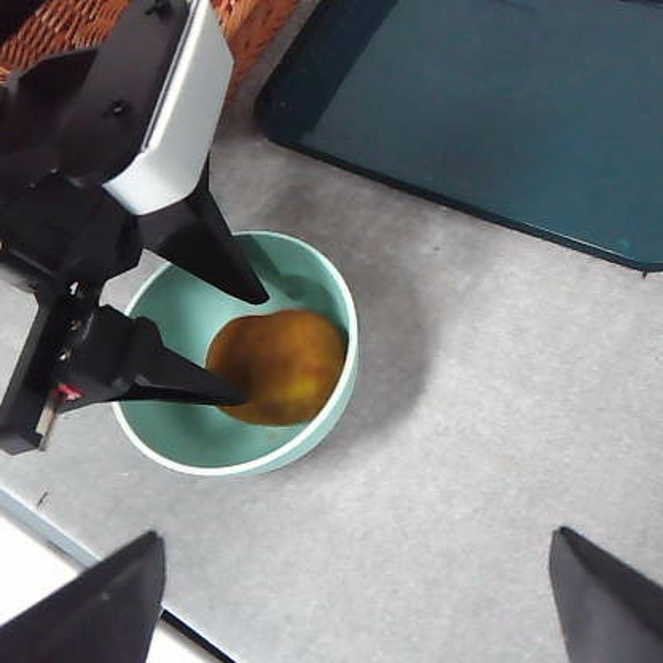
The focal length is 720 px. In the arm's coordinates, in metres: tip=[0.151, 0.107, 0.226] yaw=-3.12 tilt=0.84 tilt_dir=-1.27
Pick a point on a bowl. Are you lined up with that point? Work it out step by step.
Bowl: at (179, 450)
Where the gripper would land if lowered vertically: (499, 645)
Offset right in the image: about -0.131 m
Offset up in the image: about 0.081 m
Image right, in the arm's axes = (cos(yaw), sin(yaw)) = (cos(-3.12), sin(-3.12)) = (-1.000, -0.022)
Image up, in the arm's axes = (-sin(yaw), cos(yaw)) = (0.022, -1.000)
Move = offset right * image right + offset up * image up = -0.131 * (-1.000, -0.022) + 0.081 * (0.022, -1.000) = (0.133, -0.078) m
Target = tip + move = (0.151, 0.107) + (0.133, -0.078) = (0.284, 0.029) m
Distance to move = sqrt(0.133^2 + (-0.078)^2) = 0.154 m
Lined up (within 0.02 m)? 0.154 >= 0.02, so no
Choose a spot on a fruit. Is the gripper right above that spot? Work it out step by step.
Fruit: at (294, 365)
Where the gripper would land if lowered vertically: (499, 645)
Offset right in the image: about -0.078 m
Offset up in the image: about 0.118 m
Image right, in the arm's axes = (cos(yaw), sin(yaw)) = (cos(-3.12), sin(-3.12)) = (-1.000, -0.022)
Image up, in the arm's axes = (-sin(yaw), cos(yaw)) = (0.022, -1.000)
Move = offset right * image right + offset up * image up = -0.078 * (-1.000, -0.022) + 0.118 * (0.022, -1.000) = (0.081, -0.116) m
Target = tip + move = (0.151, 0.107) + (0.081, -0.116) = (0.232, -0.009) m
Distance to move = sqrt(0.081^2 + (-0.116)^2) = 0.141 m
Lined up (within 0.02 m)? 0.141 >= 0.02, so no
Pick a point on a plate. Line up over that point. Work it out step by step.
Plate: at (536, 118)
Where the gripper would land if lowered vertically: (499, 645)
Offset right in the image: about 0.041 m
Offset up in the image: about 0.265 m
Image right, in the arm's axes = (cos(yaw), sin(yaw)) = (cos(-3.12), sin(-3.12)) = (-1.000, -0.022)
Image up, in the arm's axes = (-sin(yaw), cos(yaw)) = (0.022, -1.000)
Move = offset right * image right + offset up * image up = 0.041 * (-1.000, -0.022) + 0.265 * (0.022, -1.000) = (-0.035, -0.266) m
Target = tip + move = (0.151, 0.107) + (-0.035, -0.266) = (0.116, -0.159) m
Distance to move = sqrt((-0.035)^2 + (-0.266)^2) = 0.268 m
Lined up already (within 0.02 m)? 0.268 >= 0.02, so no
